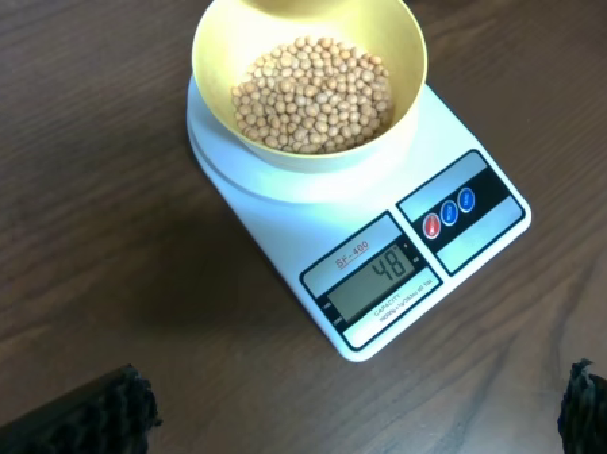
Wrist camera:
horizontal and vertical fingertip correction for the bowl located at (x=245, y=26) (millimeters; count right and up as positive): [-66, 74]
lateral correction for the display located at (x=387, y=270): right
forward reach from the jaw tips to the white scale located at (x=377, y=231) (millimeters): 169
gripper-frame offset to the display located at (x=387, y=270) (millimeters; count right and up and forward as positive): [15, -56, 156]
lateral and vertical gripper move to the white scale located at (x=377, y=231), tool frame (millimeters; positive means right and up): [10, -37]
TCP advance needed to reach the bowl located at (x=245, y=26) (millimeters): 206
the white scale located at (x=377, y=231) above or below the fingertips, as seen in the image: above
